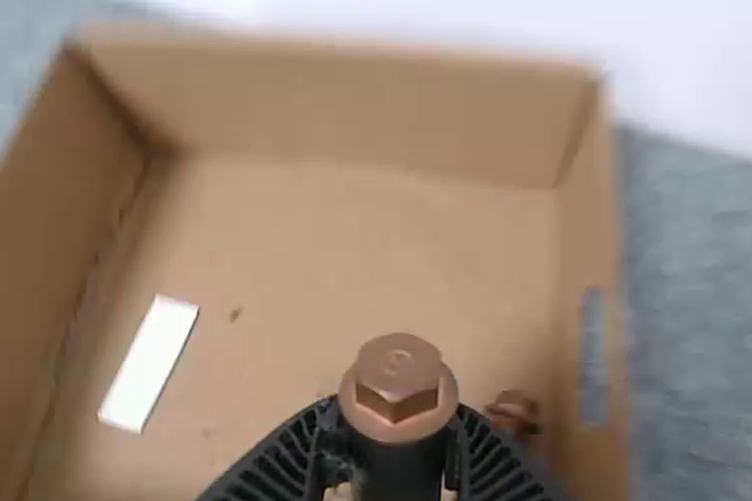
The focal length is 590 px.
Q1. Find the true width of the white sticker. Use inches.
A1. Around 0.8in across.

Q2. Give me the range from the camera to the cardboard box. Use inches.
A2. It's roughly 9.8in from the lens.

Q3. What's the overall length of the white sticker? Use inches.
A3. Estimated 2.1in.

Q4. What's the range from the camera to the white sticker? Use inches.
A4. The white sticker sits about 8.9in away.

